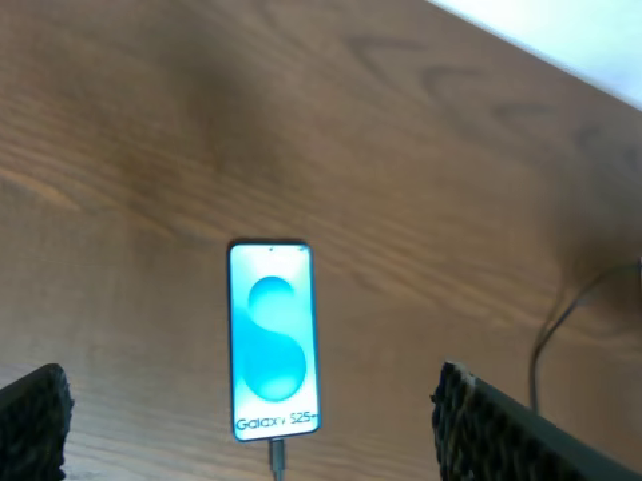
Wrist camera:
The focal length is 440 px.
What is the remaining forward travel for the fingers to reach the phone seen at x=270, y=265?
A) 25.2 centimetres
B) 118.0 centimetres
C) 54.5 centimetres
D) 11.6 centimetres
A
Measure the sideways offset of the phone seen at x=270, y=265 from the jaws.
0.9 centimetres to the right
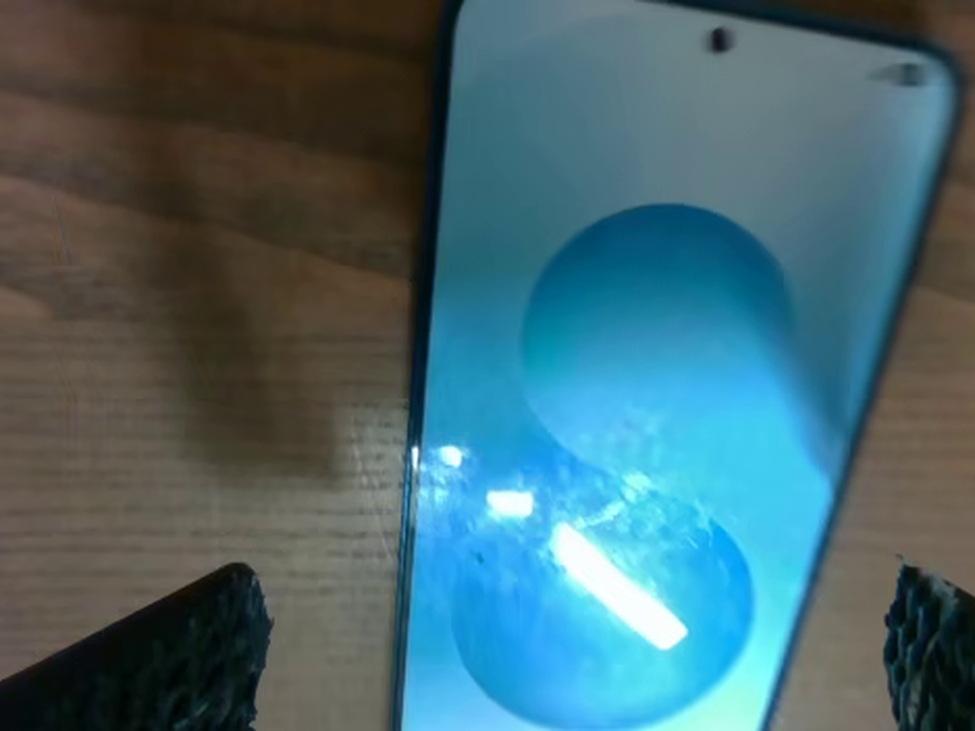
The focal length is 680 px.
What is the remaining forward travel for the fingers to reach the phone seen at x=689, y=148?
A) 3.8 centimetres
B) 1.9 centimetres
A
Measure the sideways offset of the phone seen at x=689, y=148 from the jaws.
1.6 centimetres to the right
